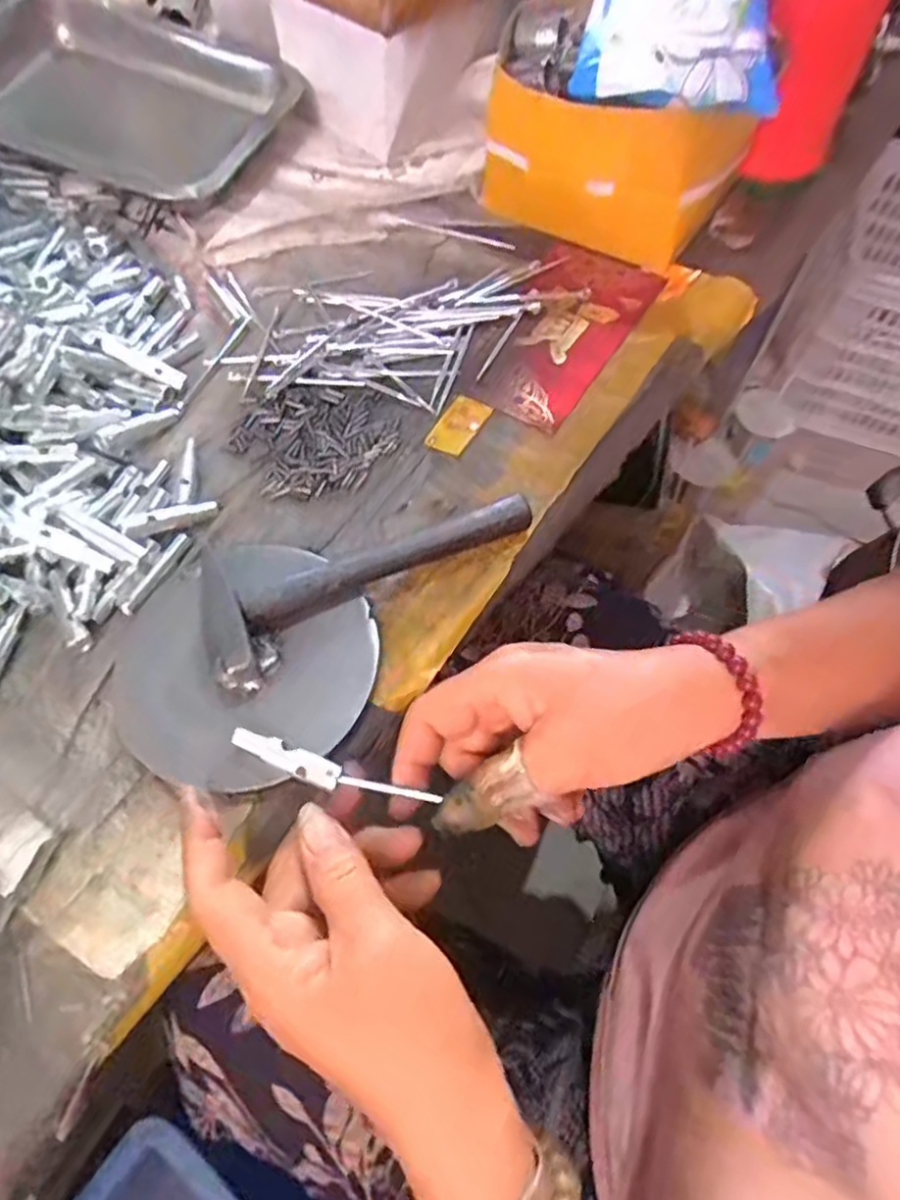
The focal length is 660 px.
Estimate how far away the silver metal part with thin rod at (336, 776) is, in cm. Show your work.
Opposite edges: (233, 734), (437, 805)
Actual span ≈ 9.5 cm
Span in pixels = sqrt((437 - 233)^2 + (805 - 734)^2) = 216 px
Distance from the camera = focal length * actual span / span in pixels = 660 * 9.5 / 216 = 29.0 cm
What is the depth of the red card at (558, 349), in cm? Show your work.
Opposite edges: (614, 261), (503, 414)
Actual span ≈ 12.4 cm
Span in pixels = sqrt((614 - 503)^2 + (414 - 261)^2) = 189 px
Distance from the camera = focal length * actual span / span in pixels = 660 * 12.4 / 189 = 43.3 cm
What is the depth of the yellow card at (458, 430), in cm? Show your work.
Opposite edges: (477, 400), (439, 452)
Actual span ≈ 3.9 cm
Span in pixels = sqrt((477 - 439)^2 + (452 - 400)^2) = 64 px
Distance from the camera = focal length * actual span / span in pixels = 660 * 3.9 / 64 = 40.2 cm
